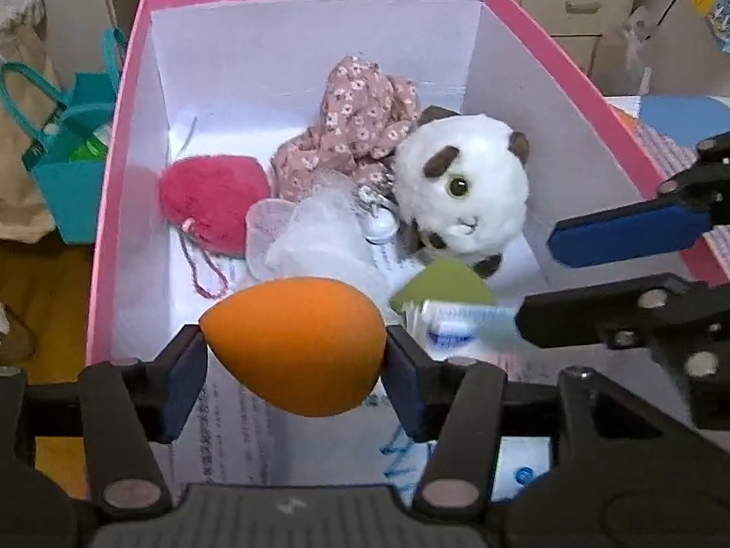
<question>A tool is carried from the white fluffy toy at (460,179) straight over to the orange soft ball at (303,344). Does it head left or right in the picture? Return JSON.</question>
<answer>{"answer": "left"}</answer>
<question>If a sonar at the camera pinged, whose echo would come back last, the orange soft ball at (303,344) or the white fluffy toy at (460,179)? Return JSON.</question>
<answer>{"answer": "the white fluffy toy"}</answer>
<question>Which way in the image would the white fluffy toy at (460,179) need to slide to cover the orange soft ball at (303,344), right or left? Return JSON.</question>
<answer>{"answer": "left"}</answer>
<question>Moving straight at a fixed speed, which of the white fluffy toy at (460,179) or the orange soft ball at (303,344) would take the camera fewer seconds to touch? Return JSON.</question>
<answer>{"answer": "the orange soft ball"}</answer>
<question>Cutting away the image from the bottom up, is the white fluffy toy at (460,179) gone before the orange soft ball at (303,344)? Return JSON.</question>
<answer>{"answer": "no"}</answer>
